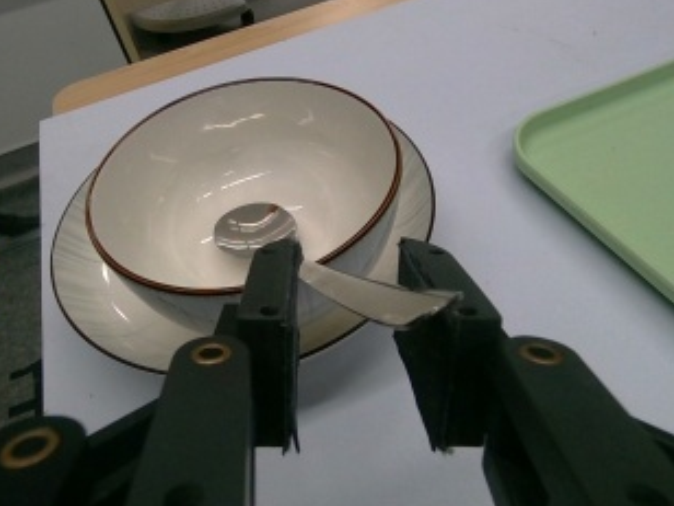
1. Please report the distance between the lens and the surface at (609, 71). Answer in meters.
0.312m or so.
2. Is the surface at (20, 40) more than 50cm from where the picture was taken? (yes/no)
yes
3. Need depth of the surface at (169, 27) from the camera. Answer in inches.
63.7in.
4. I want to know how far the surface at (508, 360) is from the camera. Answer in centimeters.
Estimated at 7.2cm.
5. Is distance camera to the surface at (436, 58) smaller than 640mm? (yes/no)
yes
